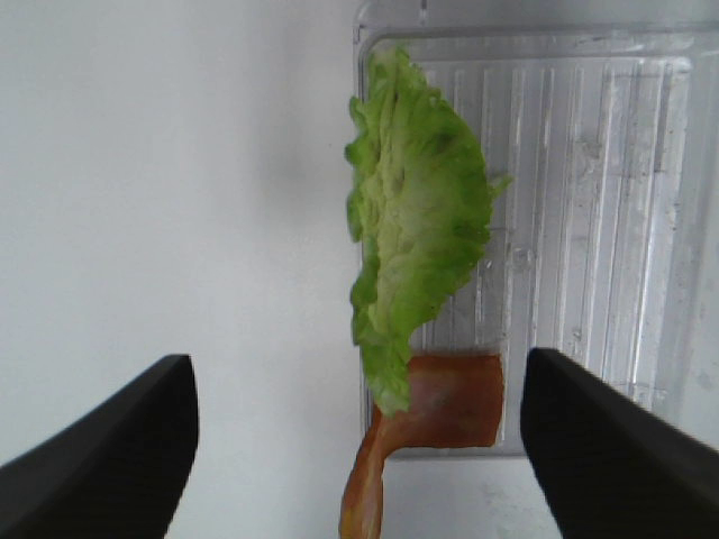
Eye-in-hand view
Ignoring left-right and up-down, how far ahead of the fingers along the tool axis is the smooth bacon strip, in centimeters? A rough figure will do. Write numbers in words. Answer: Ten centimetres.
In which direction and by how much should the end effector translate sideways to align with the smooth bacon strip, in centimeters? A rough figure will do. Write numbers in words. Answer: Right by four centimetres.
